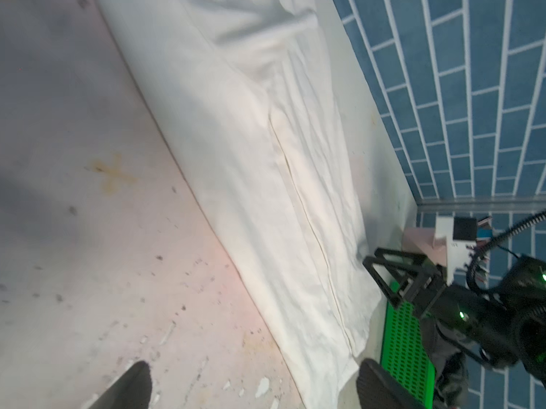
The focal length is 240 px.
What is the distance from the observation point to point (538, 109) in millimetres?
491

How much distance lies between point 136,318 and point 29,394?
57 mm

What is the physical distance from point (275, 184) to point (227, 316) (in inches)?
5.01

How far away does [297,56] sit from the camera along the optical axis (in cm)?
28.6

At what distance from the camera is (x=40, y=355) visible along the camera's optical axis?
107mm

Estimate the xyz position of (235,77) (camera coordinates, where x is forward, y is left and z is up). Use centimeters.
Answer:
(21.3, 3.3, 9.8)

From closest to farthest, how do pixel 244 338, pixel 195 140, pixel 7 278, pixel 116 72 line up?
pixel 7 278 < pixel 116 72 < pixel 195 140 < pixel 244 338

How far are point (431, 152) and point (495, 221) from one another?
302 mm

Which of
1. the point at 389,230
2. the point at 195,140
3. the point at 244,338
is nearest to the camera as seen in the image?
the point at 195,140

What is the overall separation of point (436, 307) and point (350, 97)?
1.033ft

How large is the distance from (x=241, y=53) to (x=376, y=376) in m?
0.229

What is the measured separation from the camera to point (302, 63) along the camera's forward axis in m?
0.293

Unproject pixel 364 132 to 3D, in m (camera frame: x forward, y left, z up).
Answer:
(0.467, -0.160, 0.116)

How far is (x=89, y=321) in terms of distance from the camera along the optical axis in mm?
125

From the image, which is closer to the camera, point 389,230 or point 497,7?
point 497,7

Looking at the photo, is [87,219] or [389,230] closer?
[87,219]

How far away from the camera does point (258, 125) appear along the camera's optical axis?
23.4 cm

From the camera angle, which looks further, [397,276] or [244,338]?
[397,276]

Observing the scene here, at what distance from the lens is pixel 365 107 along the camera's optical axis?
1.529 feet

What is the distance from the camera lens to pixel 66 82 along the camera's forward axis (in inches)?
4.88

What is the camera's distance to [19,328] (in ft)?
0.335

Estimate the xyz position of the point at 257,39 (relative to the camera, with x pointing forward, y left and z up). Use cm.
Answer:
(23.3, 1.6, 13.7)

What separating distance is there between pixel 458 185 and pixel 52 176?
894 mm
